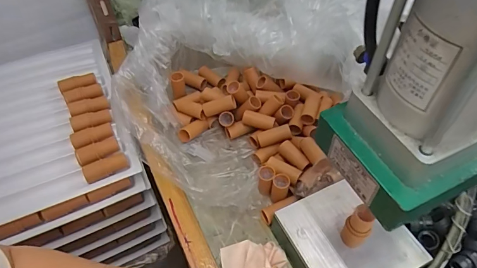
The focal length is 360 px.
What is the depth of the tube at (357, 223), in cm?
36.8
